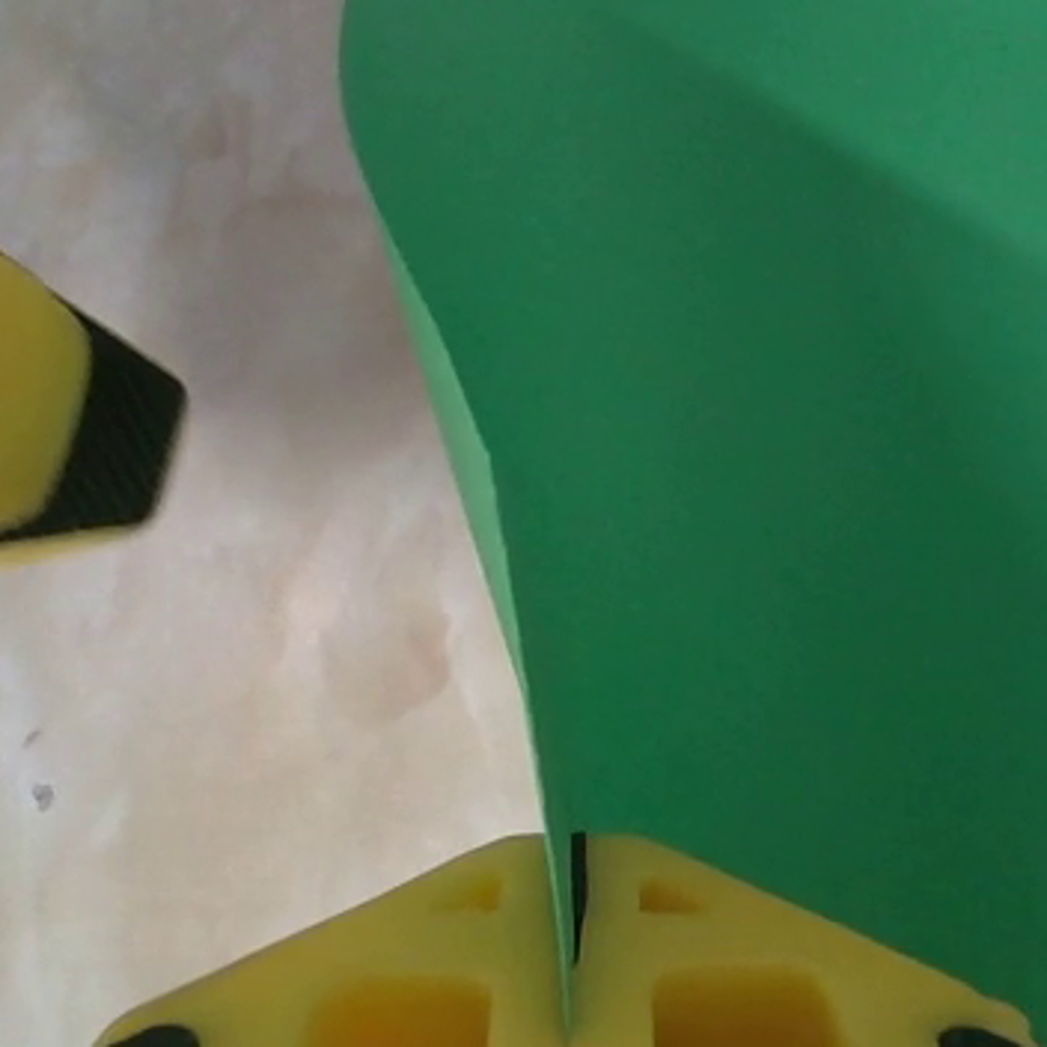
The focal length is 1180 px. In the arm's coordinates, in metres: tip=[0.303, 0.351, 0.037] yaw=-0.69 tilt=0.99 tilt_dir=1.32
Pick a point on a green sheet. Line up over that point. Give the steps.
Green sheet: at (867, 414)
Where the gripper would land: (716, 911)
Error right in the image ≈ 0.021 m
Error up in the image ≈ 0.046 m
Image right, in the arm's axes = (cos(yaw), sin(yaw)) = (cos(-0.69), sin(-0.69)) = (0.771, -0.637)
Image up, in the arm's axes = (-sin(yaw), cos(yaw)) = (0.637, 0.771)
Move = error right · image right + error up · image up = 0.021 · (0.771, -0.637) + 0.046 · (0.637, 0.771) = (0.045, 0.022) m
Target = tip + move = (0.303, 0.351) + (0.045, 0.022) = (0.348, 0.373) m
Length of the move = √(0.045² + 0.022²) = 0.050 m
Lined up already (within 0.02 m)? 0.050 ≥ 0.02, so no
